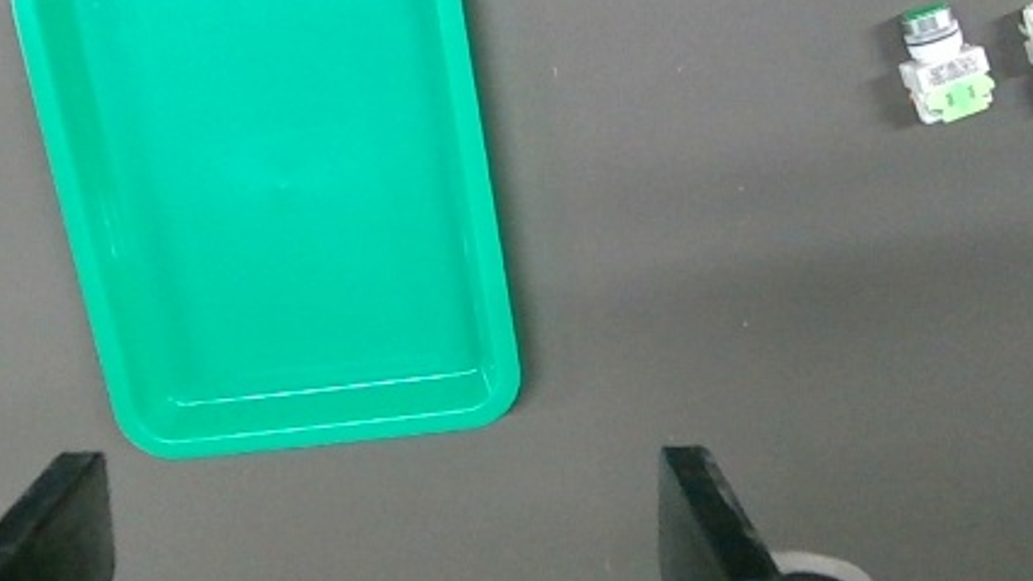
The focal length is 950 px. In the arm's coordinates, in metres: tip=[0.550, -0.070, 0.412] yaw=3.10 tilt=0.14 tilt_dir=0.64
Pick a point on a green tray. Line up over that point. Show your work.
Green tray: at (253, 91)
Going straight down, the gripper lands at: (502, 140)
Offset right in the image ≈ -0.151 m
Offset up in the image ≈ 0.031 m
Image right, in the arm's axes = (cos(yaw), sin(yaw)) = (cos(3.10), sin(3.10)) = (-0.999, 0.042)
Image up, in the arm's axes = (-sin(yaw), cos(yaw)) = (-0.042, -0.999)
Move = offset right · image right + offset up · image up = -0.151 · (-0.999, 0.042) + 0.031 · (-0.042, -0.999) = (0.150, -0.037) m
New position = tip + move = (0.550, -0.070) + (0.150, -0.037) = (0.700, -0.107) m
Length of the move = √(0.150² + (-0.037)²) = 0.154 m
Lined up to begin with (within 0.02 m)? 0.154 ≥ 0.02, so no
